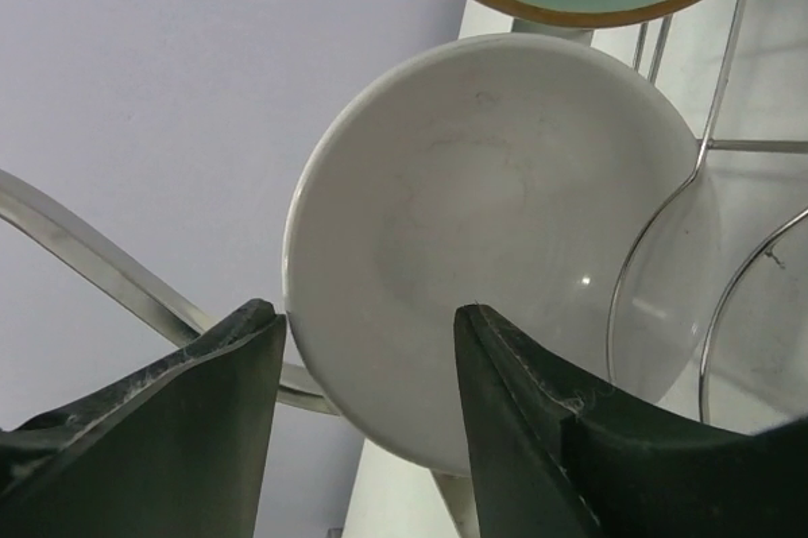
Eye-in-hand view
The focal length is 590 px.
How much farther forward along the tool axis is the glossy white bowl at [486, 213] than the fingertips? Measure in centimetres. Counting only the direction the gripper points, the glossy white bowl at [486, 213] is ahead of the jaw tips by 2.7 cm.
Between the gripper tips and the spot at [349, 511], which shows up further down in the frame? In the frame, the spot at [349, 511] appears further down.
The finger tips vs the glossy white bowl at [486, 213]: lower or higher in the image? The finger tips are lower in the image.
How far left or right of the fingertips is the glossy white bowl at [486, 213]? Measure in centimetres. The lateral shift required before the jaws line up with the glossy white bowl at [486, 213] is 3.3 cm to the right.
